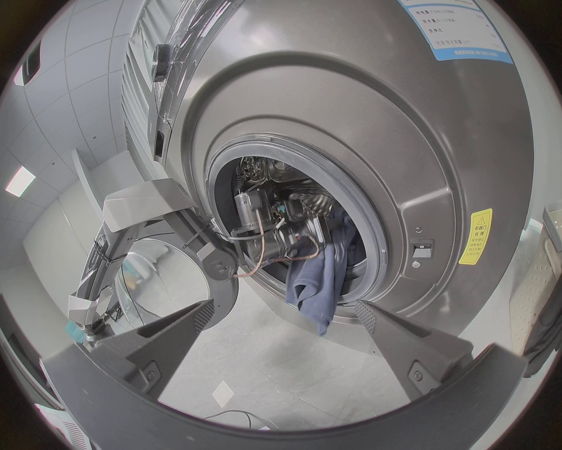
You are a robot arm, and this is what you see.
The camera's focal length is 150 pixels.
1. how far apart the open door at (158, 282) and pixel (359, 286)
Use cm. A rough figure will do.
about 49 cm
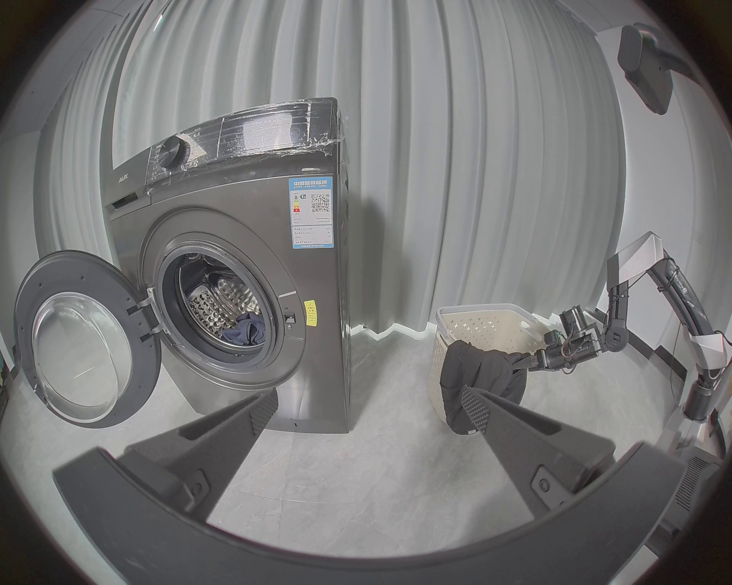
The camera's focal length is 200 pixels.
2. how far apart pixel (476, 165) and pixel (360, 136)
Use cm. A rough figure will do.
about 53 cm
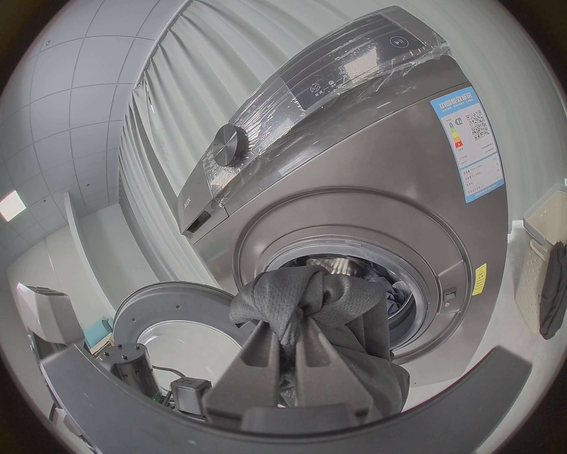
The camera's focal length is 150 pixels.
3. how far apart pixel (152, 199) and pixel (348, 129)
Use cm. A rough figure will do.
about 198 cm
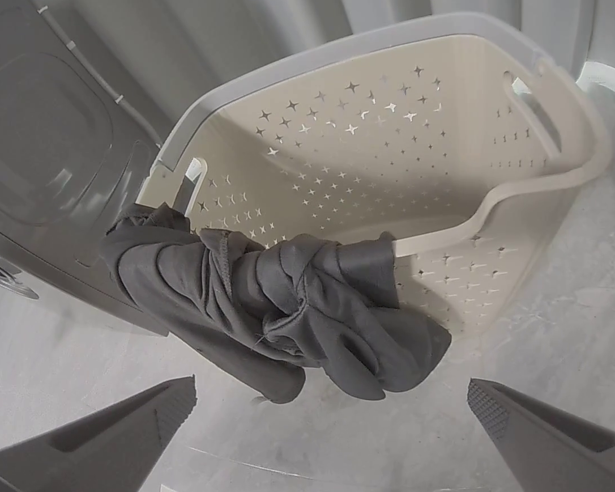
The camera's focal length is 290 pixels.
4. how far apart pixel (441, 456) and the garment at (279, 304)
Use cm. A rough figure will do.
about 35 cm
